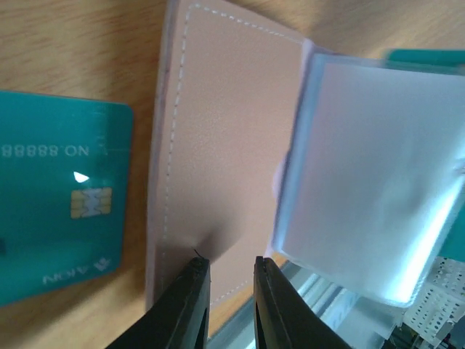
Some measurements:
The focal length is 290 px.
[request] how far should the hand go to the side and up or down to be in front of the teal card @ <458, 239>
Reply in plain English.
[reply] Jog 8.6 centimetres right and 0.2 centimetres up.
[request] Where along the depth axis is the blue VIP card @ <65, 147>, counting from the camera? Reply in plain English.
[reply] About 7.0 centimetres.
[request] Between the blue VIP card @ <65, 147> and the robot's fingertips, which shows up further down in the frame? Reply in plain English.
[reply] The robot's fingertips are further down in the frame.
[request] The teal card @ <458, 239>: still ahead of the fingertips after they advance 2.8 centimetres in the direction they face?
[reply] Nope
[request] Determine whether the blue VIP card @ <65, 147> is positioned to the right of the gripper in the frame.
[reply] Nope
